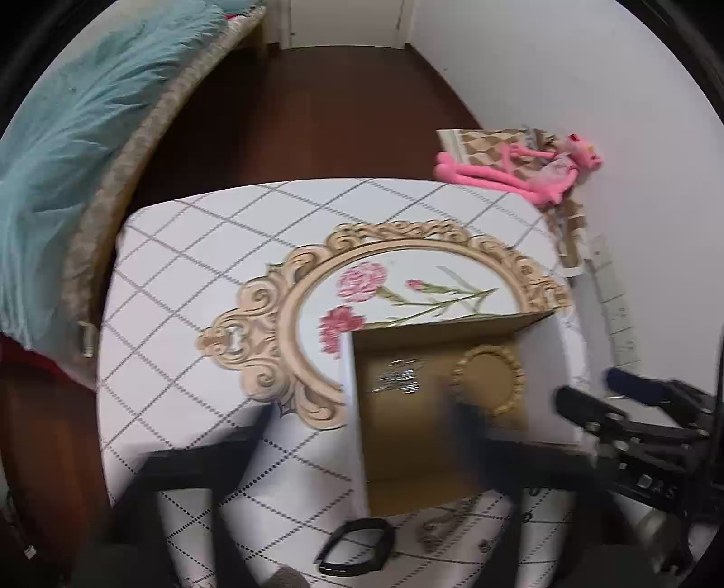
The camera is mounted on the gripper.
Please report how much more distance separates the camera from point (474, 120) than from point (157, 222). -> 747 mm.
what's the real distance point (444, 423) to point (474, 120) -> 1334 mm.
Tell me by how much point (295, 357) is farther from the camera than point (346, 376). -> 71 mm.
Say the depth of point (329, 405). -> 220 mm.
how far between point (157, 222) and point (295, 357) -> 247 mm.
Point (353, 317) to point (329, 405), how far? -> 80 mm.
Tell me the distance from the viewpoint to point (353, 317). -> 247 mm.
